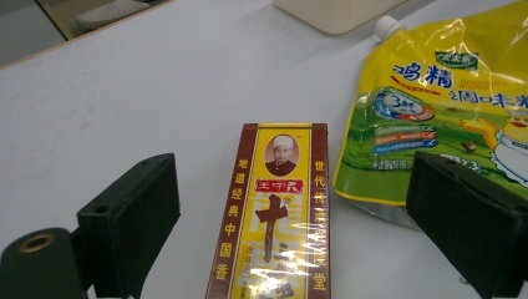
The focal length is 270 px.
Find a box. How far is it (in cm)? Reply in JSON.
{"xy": [272, 256], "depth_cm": 13.4}
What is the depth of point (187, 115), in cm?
24.0
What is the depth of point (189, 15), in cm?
35.8
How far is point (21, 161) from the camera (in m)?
0.231
